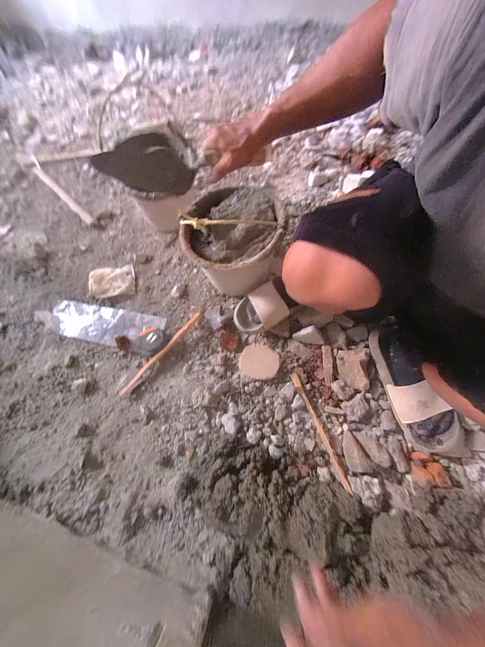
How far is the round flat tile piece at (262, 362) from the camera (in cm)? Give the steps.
Endpoints: (238, 362), (280, 362)
True span ≈ 10.8 cm
Span in pixels = 280 - 238 = 42 px
Focal length ≈ 210 px
Distance from the camera = focal length · true span / span in pixels = 210 · 10.8 / 42 = 54.0 cm
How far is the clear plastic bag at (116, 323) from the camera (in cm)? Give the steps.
Endpoints: (52, 310), (165, 328)
True span ≈ 32.4 cm
Span in pixels = √((165 - 52)² + (328 - 310)²) = 114 px
Distance from the camera = focal length · true span / span in pixels = 210 · 32.4 / 114 = 59.7 cm
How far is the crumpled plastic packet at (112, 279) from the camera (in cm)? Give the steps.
Endpoints: (88, 285), (135, 279)
True span ≈ 15.1 cm
Span in pixels = √((135 - 88)² + (285 - 279)²) = 47 px
Distance from the camera = focal length · true span / span in pixels = 210 · 15.1 / 47 = 67.5 cm
